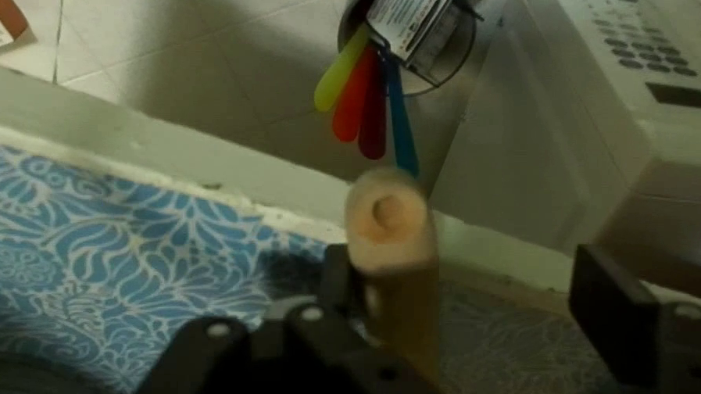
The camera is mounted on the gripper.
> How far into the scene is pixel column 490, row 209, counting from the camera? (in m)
0.478 metres.
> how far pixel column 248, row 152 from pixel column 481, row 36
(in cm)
40.8 centimetres.
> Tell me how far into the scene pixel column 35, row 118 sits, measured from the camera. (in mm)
130 millimetres.
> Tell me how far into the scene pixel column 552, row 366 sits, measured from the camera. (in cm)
21.7 centimetres.
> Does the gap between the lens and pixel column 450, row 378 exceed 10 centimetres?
Yep.
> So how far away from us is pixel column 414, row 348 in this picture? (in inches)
6.3 inches.
